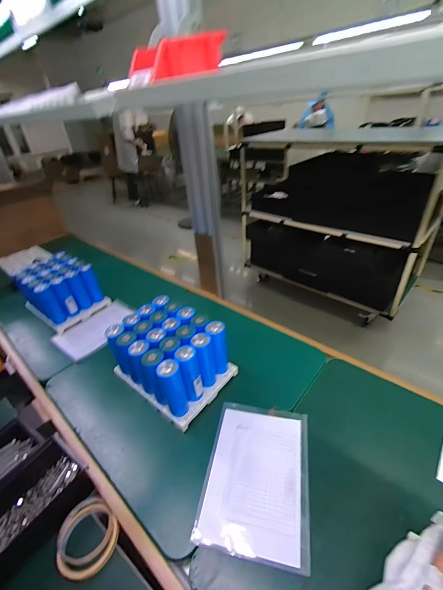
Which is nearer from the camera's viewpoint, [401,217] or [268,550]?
[268,550]

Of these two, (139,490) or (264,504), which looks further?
(139,490)

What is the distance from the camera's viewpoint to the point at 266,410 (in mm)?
566

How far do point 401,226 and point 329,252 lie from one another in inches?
35.24

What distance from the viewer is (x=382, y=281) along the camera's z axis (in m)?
1.749

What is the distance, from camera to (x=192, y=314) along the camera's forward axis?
604mm

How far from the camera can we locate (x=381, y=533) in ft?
1.264

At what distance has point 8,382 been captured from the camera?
88.9 centimetres

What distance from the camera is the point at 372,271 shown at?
1.789m

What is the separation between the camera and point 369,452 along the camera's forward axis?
483 mm

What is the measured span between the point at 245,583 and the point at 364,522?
18.5 cm

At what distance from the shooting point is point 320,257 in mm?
2042

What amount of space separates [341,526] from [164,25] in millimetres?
926

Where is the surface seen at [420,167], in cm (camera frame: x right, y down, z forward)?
(155.0, -99.0, 213.2)

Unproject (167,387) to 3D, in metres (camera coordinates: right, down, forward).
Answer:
(-0.098, 0.168, 0.497)

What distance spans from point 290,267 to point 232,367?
1745 mm

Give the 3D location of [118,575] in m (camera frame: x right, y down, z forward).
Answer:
(-0.178, 0.484, 0.473)

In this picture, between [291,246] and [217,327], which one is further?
[291,246]

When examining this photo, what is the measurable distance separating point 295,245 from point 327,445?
1814 mm

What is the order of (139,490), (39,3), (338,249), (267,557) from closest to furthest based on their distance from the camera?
(267,557), (139,490), (39,3), (338,249)

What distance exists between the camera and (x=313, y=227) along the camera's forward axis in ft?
6.174

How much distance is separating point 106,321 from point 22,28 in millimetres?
1122

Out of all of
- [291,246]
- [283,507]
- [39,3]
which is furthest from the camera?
[291,246]
